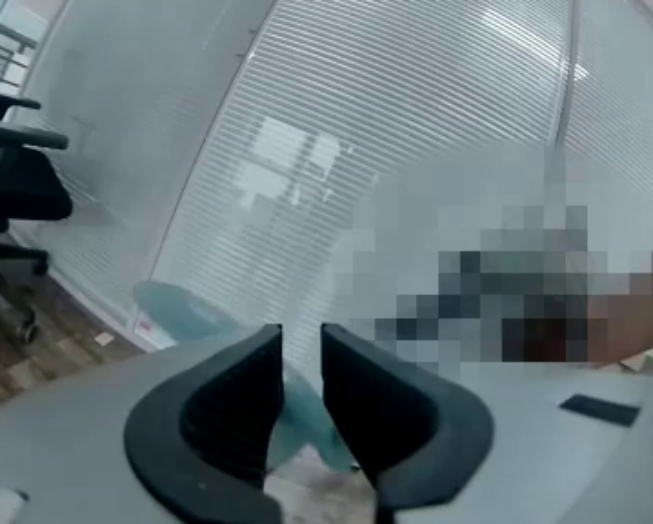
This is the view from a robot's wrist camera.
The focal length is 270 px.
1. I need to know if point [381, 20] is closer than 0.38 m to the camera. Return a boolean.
false
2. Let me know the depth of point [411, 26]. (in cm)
70.4
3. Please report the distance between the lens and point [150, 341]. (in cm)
93.4
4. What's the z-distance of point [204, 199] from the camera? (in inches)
32.5
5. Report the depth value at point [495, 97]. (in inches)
30.0
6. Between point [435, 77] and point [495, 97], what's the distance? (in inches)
9.1
